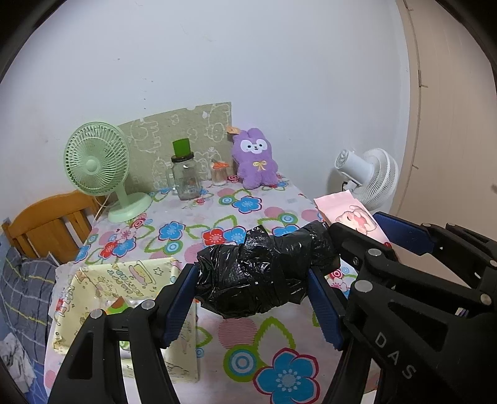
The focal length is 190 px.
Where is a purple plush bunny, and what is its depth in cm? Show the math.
Position in the image: (256, 162)
Opposite edges: (237, 163), (271, 154)
Size in the image = sqrt((271 - 237)**2 + (163 - 154)**2) = 35 px
True size ~ 11.7 cm
Depth = focal length * true size / size in the image = 190 * 11.7 / 35 = 63.5 cm
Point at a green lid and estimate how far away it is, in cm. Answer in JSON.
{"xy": [181, 147], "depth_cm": 50.3}
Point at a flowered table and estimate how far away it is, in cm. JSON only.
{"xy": [193, 230], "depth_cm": 44.9}
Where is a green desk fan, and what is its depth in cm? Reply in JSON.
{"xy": [99, 165], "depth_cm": 36.0}
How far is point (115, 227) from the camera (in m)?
0.48
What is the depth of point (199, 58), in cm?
45.8
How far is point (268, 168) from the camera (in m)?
0.60
